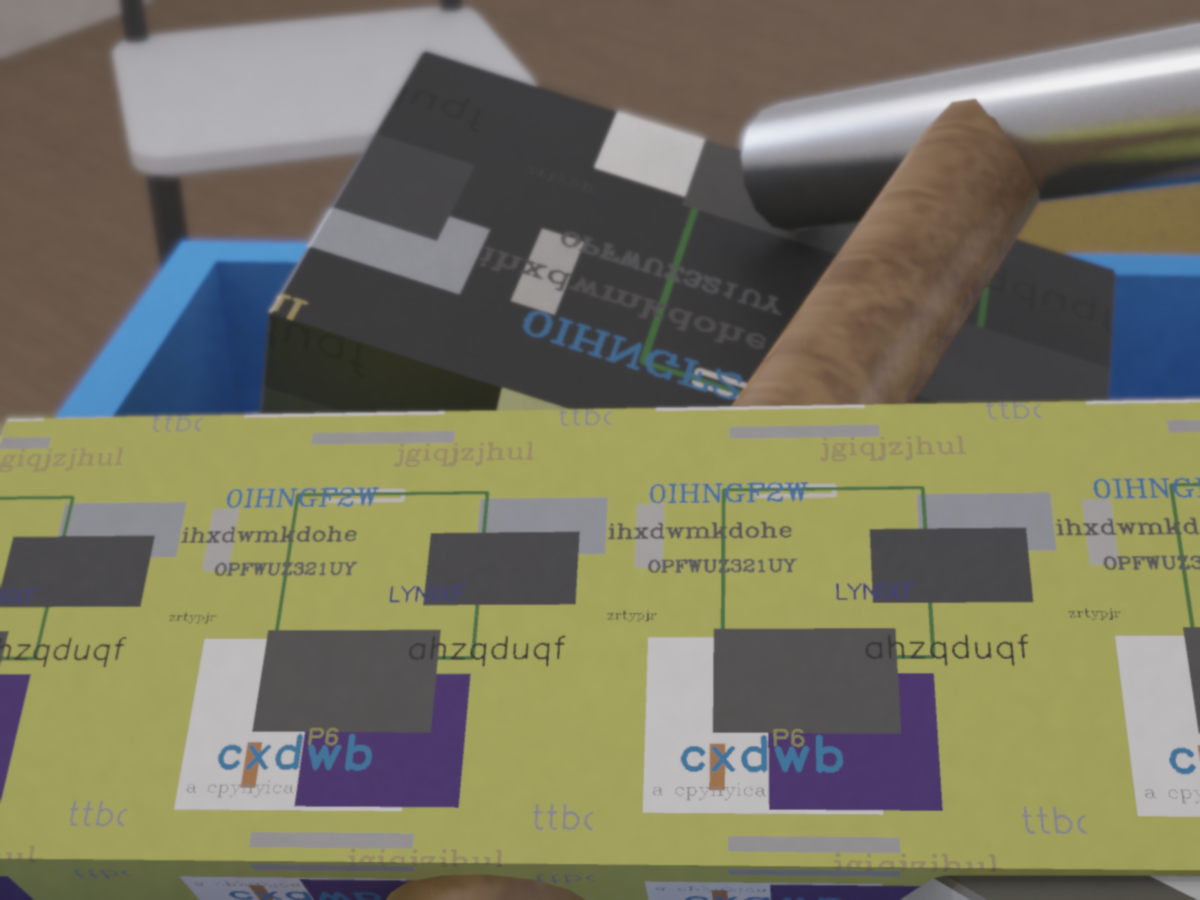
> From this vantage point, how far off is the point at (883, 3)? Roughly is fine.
~3816mm
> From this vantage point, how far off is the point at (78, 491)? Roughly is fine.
~277mm
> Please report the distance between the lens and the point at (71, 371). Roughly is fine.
~2365mm
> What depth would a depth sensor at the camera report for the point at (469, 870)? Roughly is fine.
~241mm
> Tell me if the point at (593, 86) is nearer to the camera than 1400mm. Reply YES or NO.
NO
